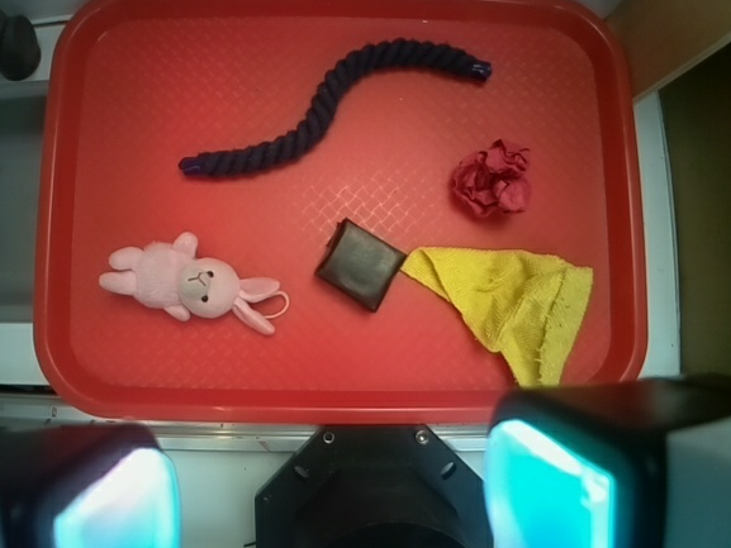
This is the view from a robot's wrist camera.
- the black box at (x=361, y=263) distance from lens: 240 mm
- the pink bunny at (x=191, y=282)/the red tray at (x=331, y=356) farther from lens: the red tray
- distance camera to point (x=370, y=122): 270 mm
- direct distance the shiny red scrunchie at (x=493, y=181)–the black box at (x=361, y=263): 93 mm
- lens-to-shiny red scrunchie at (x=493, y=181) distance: 253 mm
